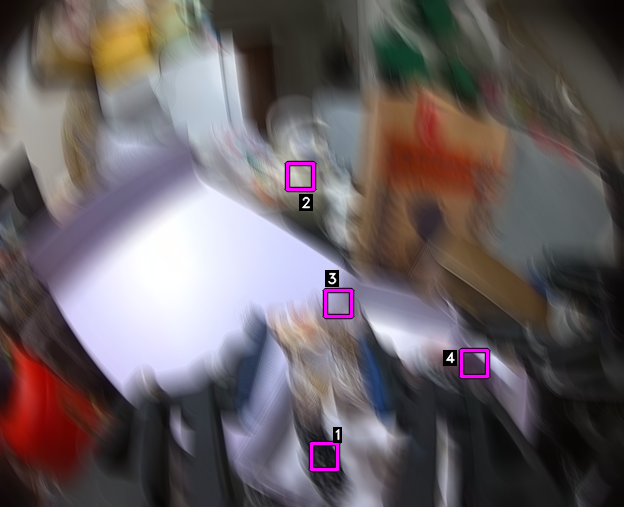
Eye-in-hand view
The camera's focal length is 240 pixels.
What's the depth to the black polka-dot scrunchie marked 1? Somewhere near 5.8 in.
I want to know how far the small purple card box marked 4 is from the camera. It's about 6.9 in away.
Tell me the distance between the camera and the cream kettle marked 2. Approximately 14.2 in.
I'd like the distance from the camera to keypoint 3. 9.1 in, roughly.
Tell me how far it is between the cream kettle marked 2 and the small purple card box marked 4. Around 13.6 in, point to point.
